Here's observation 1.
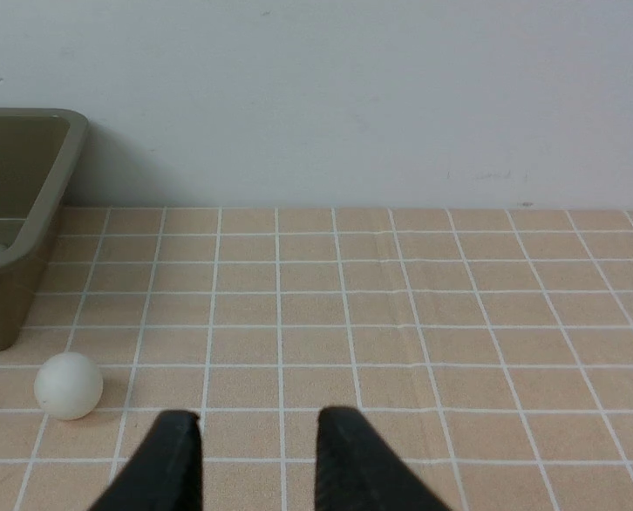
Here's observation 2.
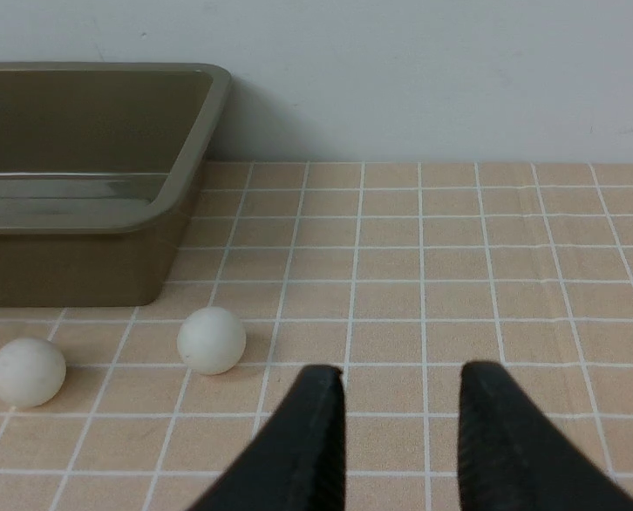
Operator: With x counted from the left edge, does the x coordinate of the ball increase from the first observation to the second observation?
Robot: yes
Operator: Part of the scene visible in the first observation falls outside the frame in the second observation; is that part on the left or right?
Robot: right
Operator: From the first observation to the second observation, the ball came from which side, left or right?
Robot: left
